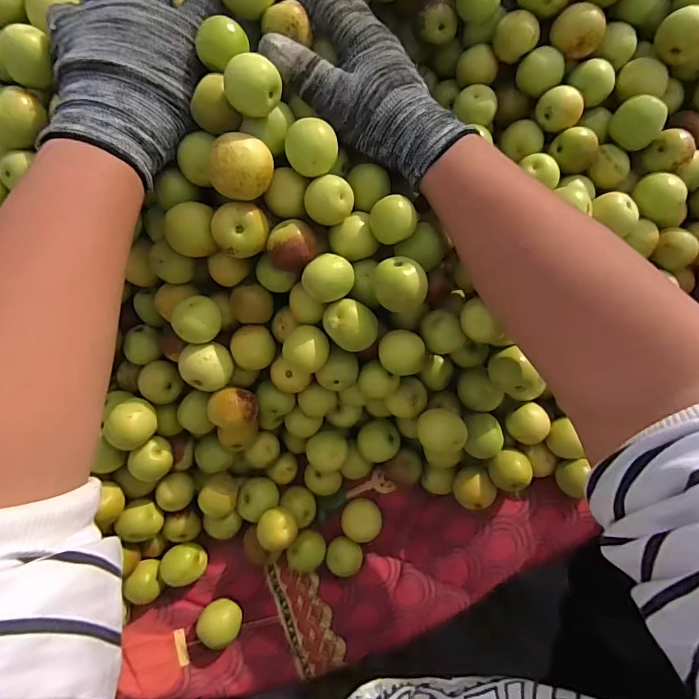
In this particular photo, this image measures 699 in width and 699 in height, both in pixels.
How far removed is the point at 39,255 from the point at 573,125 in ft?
1.168

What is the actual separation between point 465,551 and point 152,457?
0.852 ft

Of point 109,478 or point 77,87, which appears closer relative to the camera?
point 77,87

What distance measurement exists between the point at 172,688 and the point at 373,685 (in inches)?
7.39

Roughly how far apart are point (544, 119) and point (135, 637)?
514 mm

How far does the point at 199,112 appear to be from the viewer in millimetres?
268

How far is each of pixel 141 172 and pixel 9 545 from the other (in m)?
0.199

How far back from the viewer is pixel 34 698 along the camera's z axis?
0.157 meters

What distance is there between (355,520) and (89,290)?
0.881 feet

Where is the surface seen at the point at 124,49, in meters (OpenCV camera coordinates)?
(-0.131, -0.175, 0.252)

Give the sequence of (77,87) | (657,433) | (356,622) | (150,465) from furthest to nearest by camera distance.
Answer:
(356,622) → (150,465) → (77,87) → (657,433)

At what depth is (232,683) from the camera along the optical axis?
1.246 feet

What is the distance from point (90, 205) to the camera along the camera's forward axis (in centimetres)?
23.6

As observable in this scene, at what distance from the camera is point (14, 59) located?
0.273 metres

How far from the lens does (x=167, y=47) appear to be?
0.847ft

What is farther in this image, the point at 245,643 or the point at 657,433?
the point at 245,643

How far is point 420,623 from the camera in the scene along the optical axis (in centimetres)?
38.2

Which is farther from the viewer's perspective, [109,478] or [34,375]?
[109,478]

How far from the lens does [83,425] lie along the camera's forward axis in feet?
0.715

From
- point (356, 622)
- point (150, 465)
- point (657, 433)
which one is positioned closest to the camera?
point (657, 433)

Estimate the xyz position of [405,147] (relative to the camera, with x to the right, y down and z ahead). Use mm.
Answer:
(35, -127, 273)

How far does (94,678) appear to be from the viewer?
18.1 centimetres

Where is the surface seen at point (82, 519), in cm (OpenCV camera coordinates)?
(-12.4, 7.8, 21.3)
